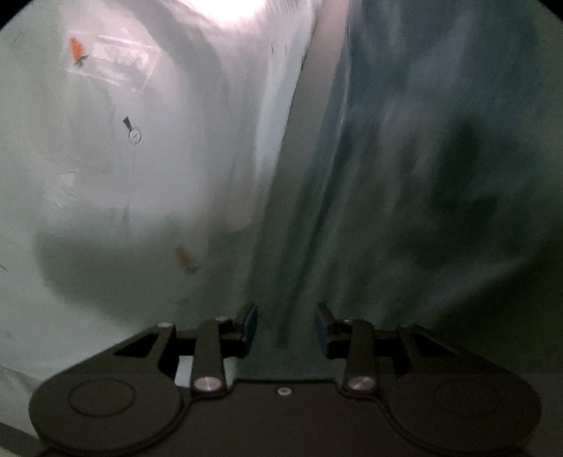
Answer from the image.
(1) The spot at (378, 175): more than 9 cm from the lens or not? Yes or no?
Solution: yes
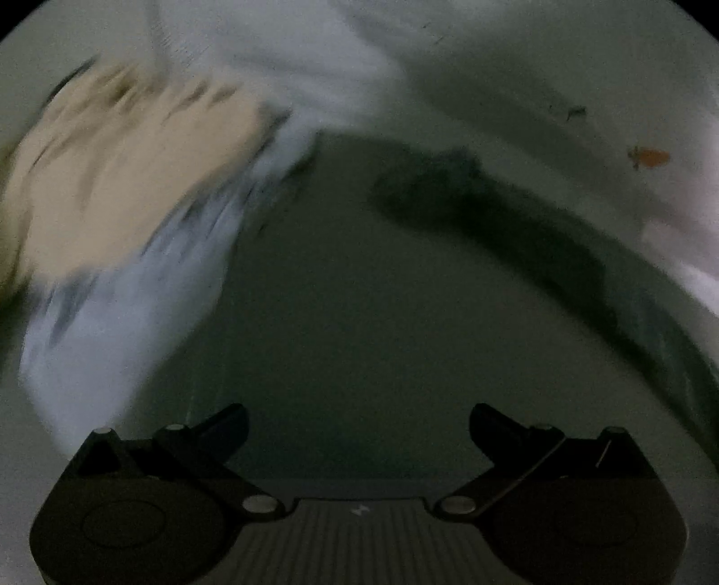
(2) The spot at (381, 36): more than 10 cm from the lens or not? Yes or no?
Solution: yes
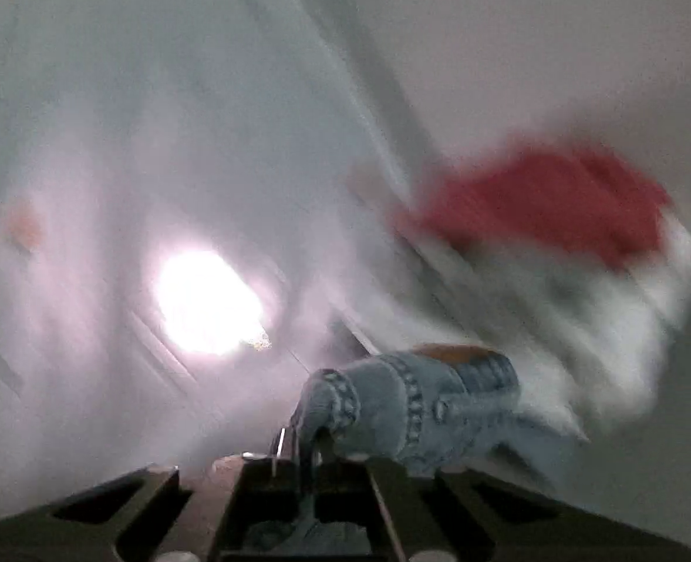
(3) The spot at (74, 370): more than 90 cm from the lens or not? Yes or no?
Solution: no
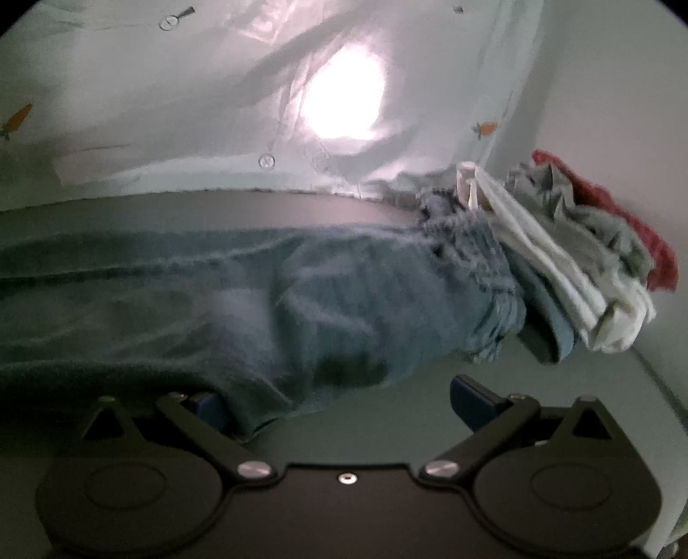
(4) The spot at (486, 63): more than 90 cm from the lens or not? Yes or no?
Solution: no
